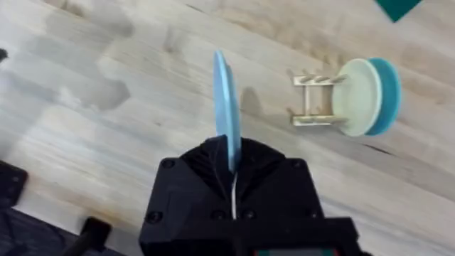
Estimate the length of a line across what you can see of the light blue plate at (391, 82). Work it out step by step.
Real size ~ 9.8 cm
Edge pixels: (382, 132), (385, 60)
Size in pixels = sqrt((385 - 382)**2 + (132 - 60)**2) = 72 px
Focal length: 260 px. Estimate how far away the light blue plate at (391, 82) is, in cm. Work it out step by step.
Depth = focal length * real size / size in pixels = 260 * 9.8 / 72 = 35.4 cm
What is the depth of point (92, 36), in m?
0.452
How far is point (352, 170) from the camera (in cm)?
45.5
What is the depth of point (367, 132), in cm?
38.7
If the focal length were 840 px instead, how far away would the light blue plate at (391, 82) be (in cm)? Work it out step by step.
Depth = focal length * real size / size in pixels = 840 * 9.8 / 72 = 114.3 cm
